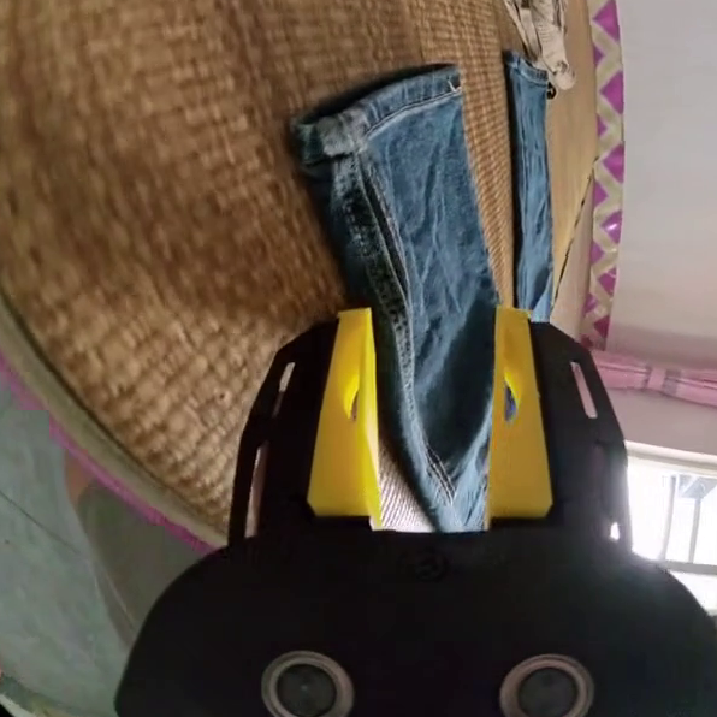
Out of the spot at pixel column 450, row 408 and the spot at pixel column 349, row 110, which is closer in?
the spot at pixel column 349, row 110
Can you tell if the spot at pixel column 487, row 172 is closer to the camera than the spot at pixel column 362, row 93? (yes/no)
no
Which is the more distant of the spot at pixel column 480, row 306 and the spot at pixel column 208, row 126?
the spot at pixel column 480, row 306
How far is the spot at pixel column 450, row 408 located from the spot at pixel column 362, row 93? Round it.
around 10 inches
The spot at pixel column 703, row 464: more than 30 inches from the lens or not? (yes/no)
yes
